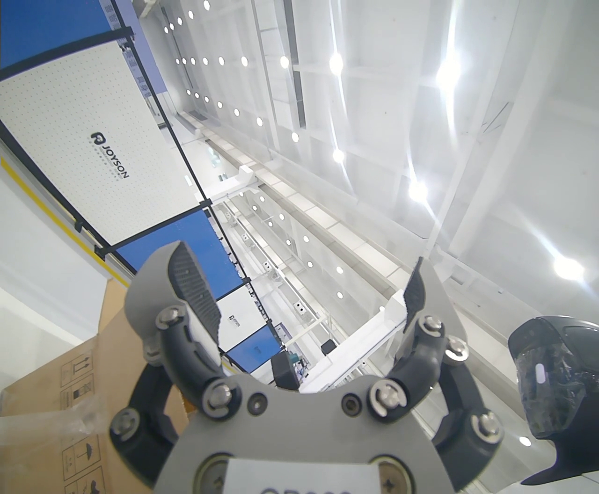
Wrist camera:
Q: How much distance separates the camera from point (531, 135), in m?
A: 2.91
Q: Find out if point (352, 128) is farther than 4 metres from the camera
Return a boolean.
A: true
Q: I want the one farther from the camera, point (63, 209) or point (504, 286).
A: point (504, 286)
